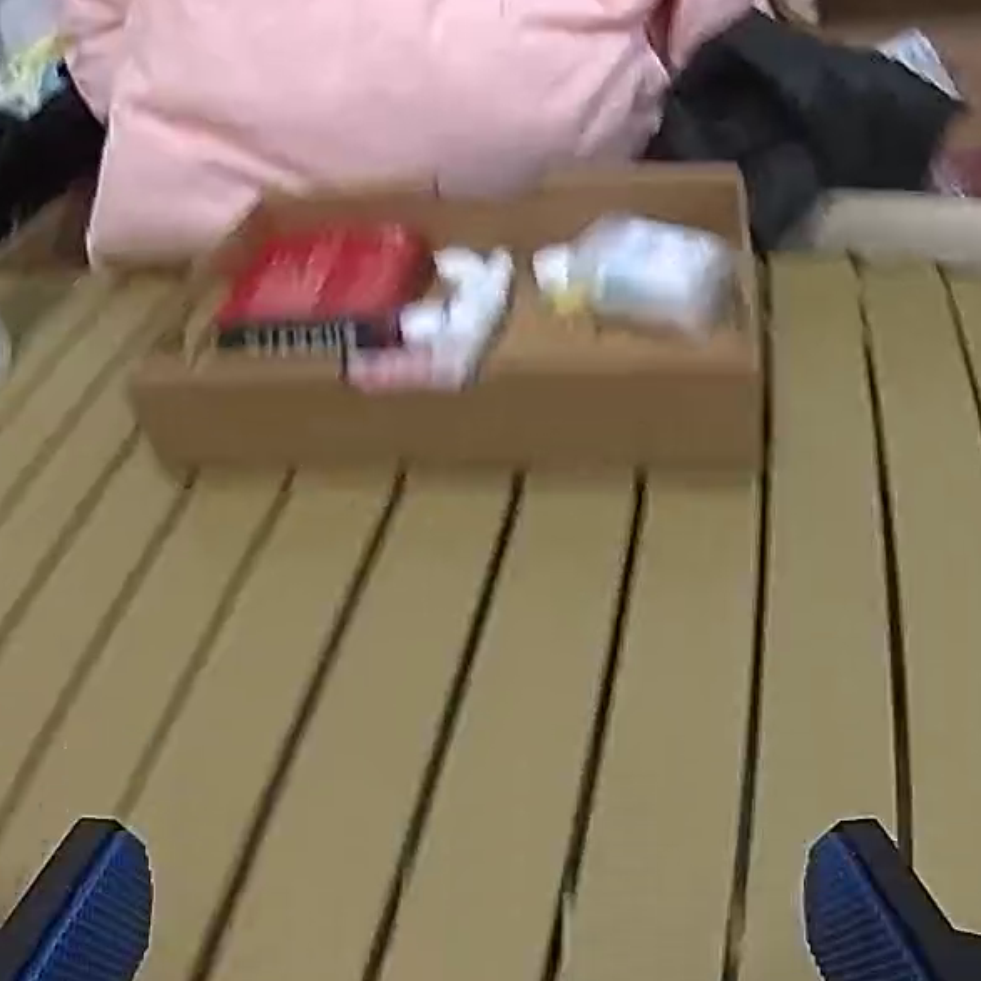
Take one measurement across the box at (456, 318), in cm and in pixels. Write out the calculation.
Actual span ≈ 32.9 cm
Edges: (176, 318), (757, 318)
Span in the image = 757 - 176 = 581 px
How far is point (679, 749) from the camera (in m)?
0.37
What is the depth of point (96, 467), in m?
0.55
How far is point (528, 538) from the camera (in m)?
0.46
